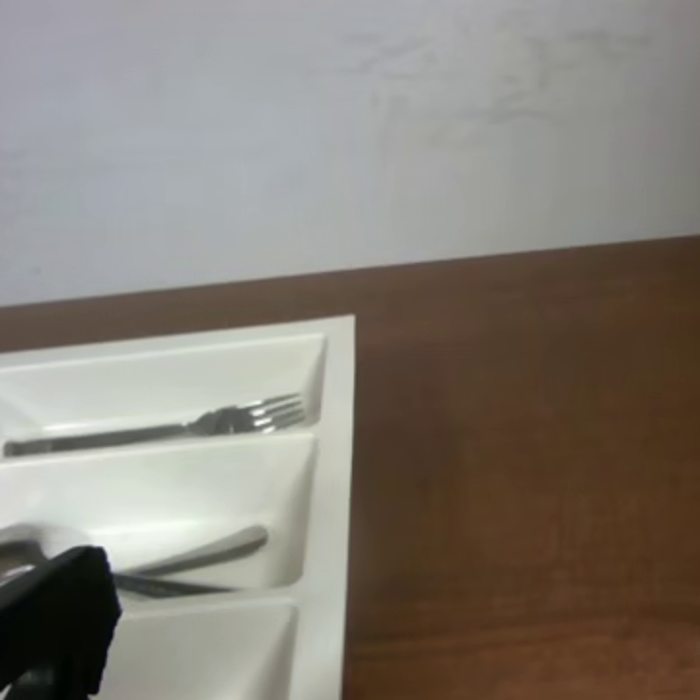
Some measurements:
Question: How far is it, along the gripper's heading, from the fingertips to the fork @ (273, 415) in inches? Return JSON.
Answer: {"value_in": 11.5}

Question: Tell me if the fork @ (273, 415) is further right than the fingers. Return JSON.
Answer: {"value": false}

